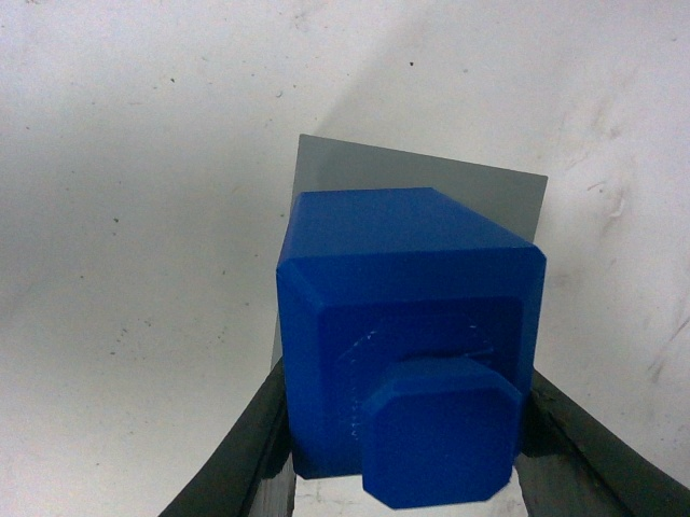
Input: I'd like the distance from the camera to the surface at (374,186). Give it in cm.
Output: 15.1
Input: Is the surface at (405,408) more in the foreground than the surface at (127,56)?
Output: Yep.
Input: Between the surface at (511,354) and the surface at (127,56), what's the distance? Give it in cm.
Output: 22.0
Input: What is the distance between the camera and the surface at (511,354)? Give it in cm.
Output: 7.3
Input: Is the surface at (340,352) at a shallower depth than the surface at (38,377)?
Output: Yep.
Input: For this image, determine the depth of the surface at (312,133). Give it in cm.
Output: 22.1
